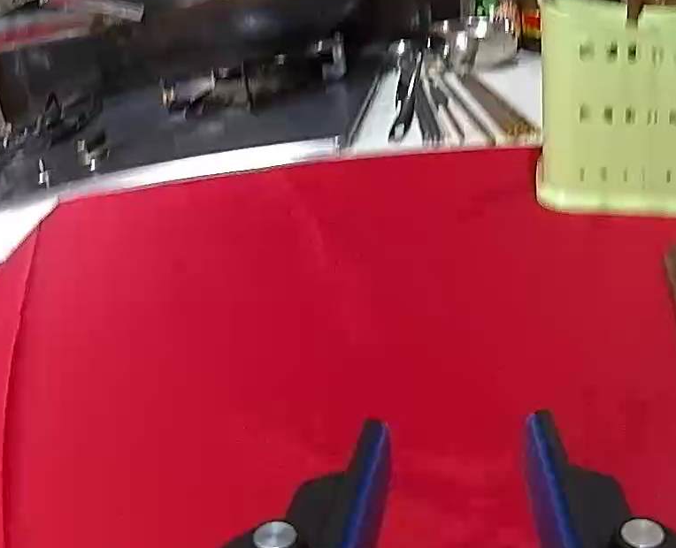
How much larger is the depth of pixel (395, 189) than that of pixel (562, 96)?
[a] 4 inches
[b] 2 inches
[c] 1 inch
[a] 4 inches
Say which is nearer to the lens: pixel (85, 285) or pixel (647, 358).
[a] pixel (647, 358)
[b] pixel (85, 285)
[a] pixel (647, 358)
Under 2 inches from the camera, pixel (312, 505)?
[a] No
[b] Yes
[a] No
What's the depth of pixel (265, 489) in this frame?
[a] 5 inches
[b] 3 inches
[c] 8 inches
[c] 8 inches
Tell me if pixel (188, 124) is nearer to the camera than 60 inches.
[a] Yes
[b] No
[a] Yes
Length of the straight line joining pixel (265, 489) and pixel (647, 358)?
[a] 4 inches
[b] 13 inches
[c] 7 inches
[c] 7 inches
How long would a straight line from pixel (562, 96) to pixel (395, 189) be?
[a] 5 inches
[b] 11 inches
[a] 5 inches
